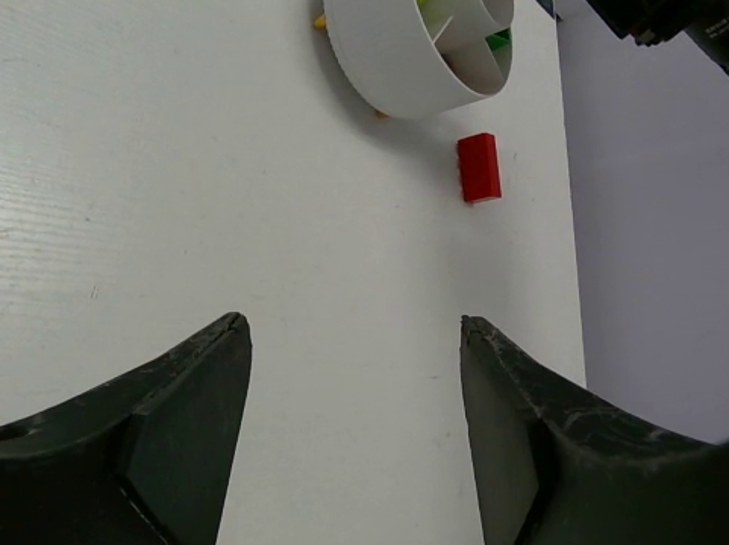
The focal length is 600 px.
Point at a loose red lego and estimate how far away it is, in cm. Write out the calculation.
Pixel: (478, 167)
Opposite edges: (475, 135), (482, 200)
Span in pixels = √((482 - 475)² + (200 - 135)²) = 65 px
Real span ≈ 6.4 cm
Depth = focal length · real span / span in pixels = 600 · 6.4 / 65 = 59.1 cm
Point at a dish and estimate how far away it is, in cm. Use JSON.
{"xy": [372, 14], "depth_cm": 40.5}
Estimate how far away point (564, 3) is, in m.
0.884
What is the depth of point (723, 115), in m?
0.760
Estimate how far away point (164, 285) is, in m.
0.327
